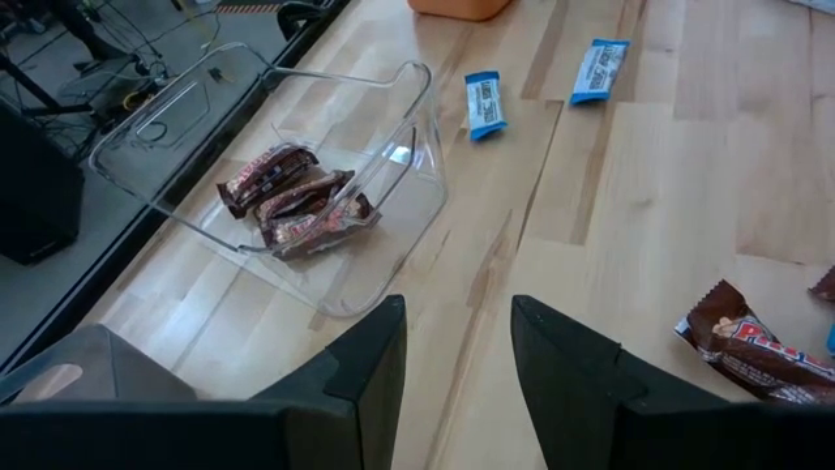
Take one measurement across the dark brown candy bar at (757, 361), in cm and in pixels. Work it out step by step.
Real size: about 2.9 cm
Edge pixels: (738, 385), (776, 338)
Apparent size = sqrt((776 - 738)^2 + (385 - 338)^2) = 60 px
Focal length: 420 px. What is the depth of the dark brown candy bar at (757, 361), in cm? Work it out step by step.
Distance from the camera = focal length * real size / apparent size = 420 * 2.9 / 60 = 20.3 cm
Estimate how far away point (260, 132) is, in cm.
48.9
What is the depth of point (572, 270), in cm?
28.3
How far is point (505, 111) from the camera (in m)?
0.395
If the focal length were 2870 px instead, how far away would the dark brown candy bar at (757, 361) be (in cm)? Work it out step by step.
Distance from the camera = focal length * real size / apparent size = 2870 * 2.9 / 60 = 138.7 cm
